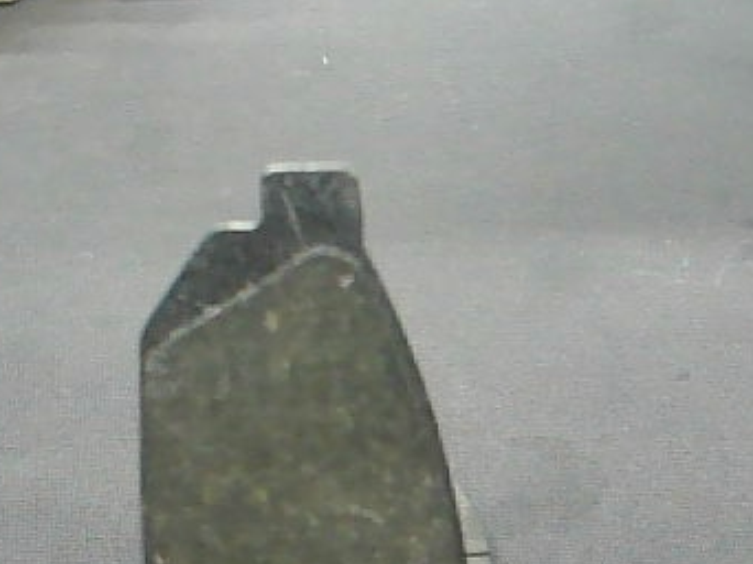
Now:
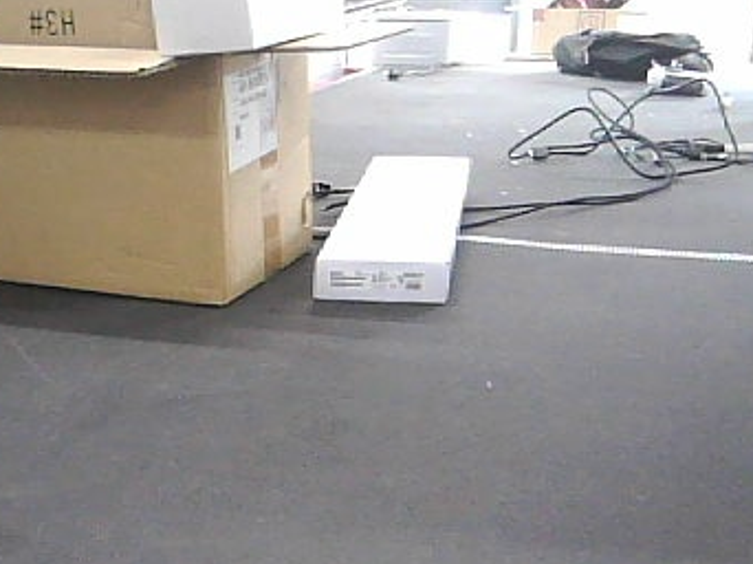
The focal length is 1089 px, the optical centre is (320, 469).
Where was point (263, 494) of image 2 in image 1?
[86, 224]
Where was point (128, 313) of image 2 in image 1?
out of view
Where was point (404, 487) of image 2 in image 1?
[241, 195]
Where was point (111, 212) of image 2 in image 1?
out of view
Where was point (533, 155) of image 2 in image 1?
out of view
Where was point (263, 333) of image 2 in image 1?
[63, 30]
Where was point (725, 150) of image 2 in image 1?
out of view
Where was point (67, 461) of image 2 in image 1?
out of view
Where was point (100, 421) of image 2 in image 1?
out of view
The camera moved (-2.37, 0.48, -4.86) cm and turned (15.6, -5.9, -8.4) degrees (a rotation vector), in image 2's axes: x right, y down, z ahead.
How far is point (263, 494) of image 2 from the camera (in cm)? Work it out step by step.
Same point in image 1: (86, 224)
Lens distortion: small
With the camera's turn undone = (86, 224) rotated by (-15.6, 5.9, 8.4) degrees = (221, 503)
Shift in x = 221 − 263 = -42 px
Pixels from centre = 221 − 320 = -99 px
Depth = (focal length × move right − pixels from centre × move ahead) / shift = (1089 × (-2.37) − (-99) × (-4.86)) / (-42) = (-2580.93 − 481.14) / (-42) = -3062.07 / (-42) = 72.9 cm
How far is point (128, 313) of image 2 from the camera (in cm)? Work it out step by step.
Same point in image 1: out of view, so can't triangulate
Estimated depth ≈ 111.5 cm
